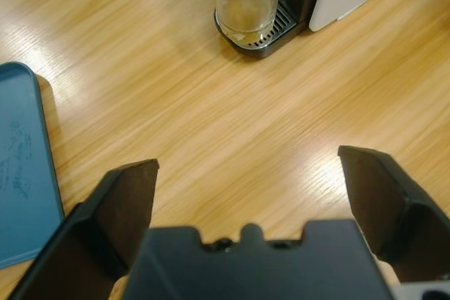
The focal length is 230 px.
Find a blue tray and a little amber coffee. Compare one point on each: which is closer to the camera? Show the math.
Blue tray: at (17, 170), depth ≈ 26.5 cm
Little amber coffee: at (242, 6), depth ≈ 22.0 cm
Comparison: 22.0 < 26.5
Closer to the camera: little amber coffee
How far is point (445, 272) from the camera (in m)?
0.06
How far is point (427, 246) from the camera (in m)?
0.07
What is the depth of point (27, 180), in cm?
26.4
